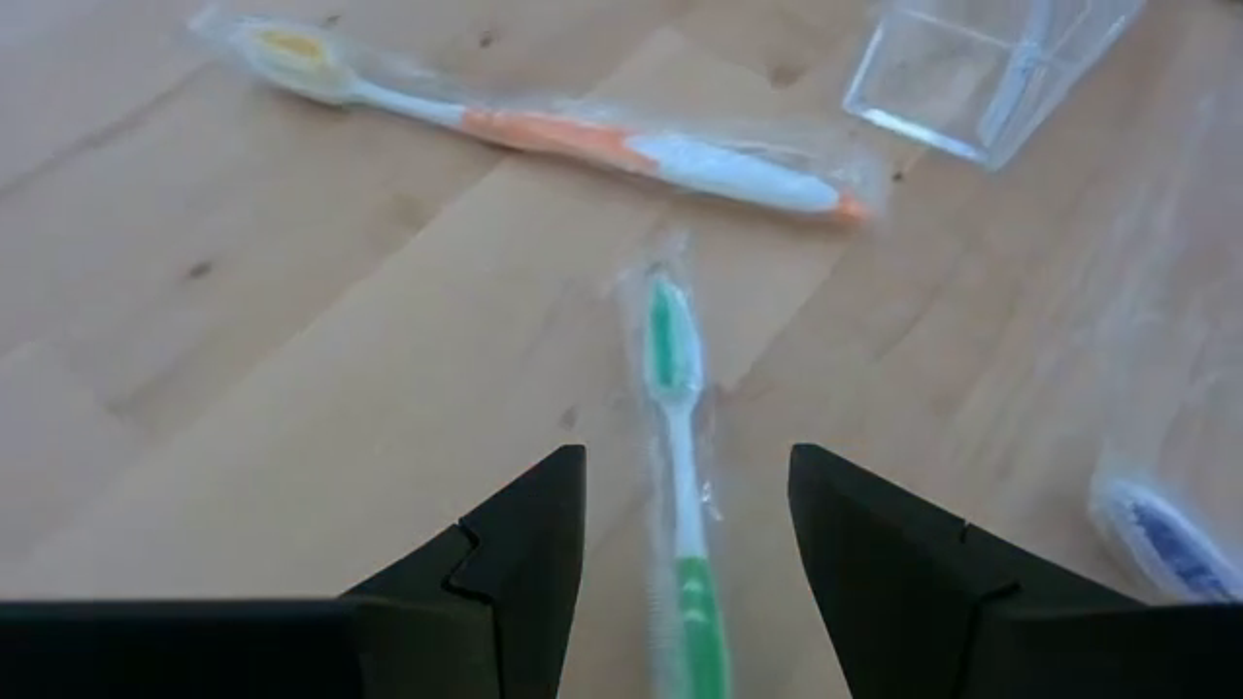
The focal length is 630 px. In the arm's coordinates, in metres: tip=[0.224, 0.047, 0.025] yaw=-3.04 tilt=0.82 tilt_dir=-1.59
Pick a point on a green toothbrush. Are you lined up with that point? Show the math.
Green toothbrush: pixel (671, 342)
Where the gripper would land if lowered vertically: (652, 512)
Error right in the picture ≈ 0.005 m
Error up in the picture ≈ 0.041 m
Picture right, in the arm's axes = (cos(yaw), sin(yaw)) = (cos(-3.04), sin(-3.04)) = (-0.995, -0.101)
Picture up, in the arm's axes = (-sin(yaw), cos(yaw)) = (0.101, -0.995)
Move = error right × picture right + error up × picture up = 0.005 × (-0.995, -0.101) + 0.041 × (0.101, -0.995) = (-0.001, -0.041) m
New position = tip + move = (0.224, 0.047) + (-0.001, -0.041) = (0.223, 0.006) m
Length of the move = √((-0.001)² + (-0.041)²) = 0.041 m
Lined up (within 0.02 m)? 0.041 ≥ 0.02, so no
